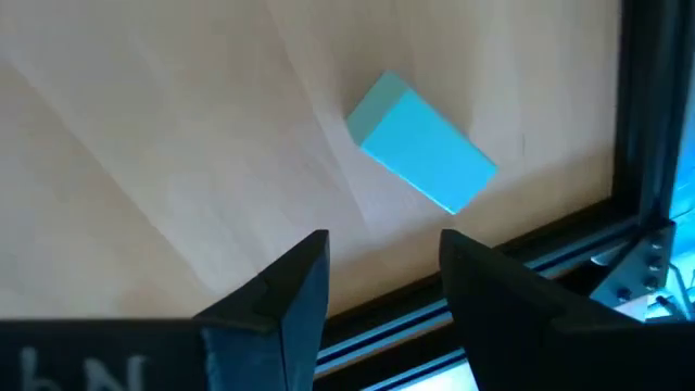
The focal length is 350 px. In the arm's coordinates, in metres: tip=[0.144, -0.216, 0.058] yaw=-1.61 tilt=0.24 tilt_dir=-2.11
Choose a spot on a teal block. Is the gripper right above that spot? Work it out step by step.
Teal block: pixel (421, 143)
Spot straight below the gripper: (337, 162)
Gap right in the image ≈ 0.029 m
Gap up in the image ≈ 0.019 m
Image right, in the arm's axes = (cos(yaw), sin(yaw)) = (cos(-1.61), sin(-1.61)) = (-0.039, -0.999)
Image up, in the arm's axes = (-sin(yaw), cos(yaw)) = (0.999, -0.039)
Move = gap right × image right + gap up × image up = 0.029 × (-0.039, -0.999) + 0.019 × (0.999, -0.039) = (0.018, -0.030) m
Goal = tip + move = (0.144, -0.216) + (0.018, -0.030) = (0.162, -0.246) m
Length of the move = √(0.018² + (-0.030)²) = 0.035 m
Lined up (within 0.02 m)? 0.035 ≥ 0.02, so no
